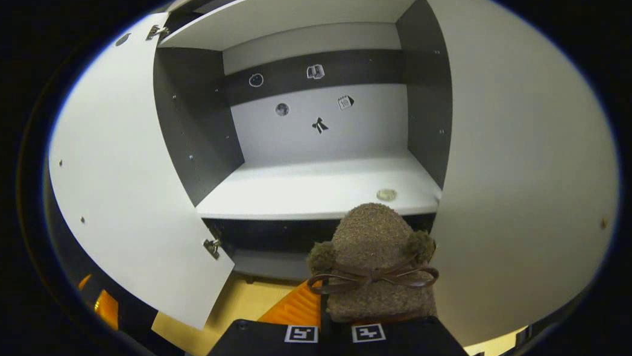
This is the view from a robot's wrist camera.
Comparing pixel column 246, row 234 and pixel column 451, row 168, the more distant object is pixel column 246, row 234.
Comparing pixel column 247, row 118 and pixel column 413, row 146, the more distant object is pixel column 247, row 118.
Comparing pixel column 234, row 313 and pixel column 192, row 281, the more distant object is pixel column 234, row 313.
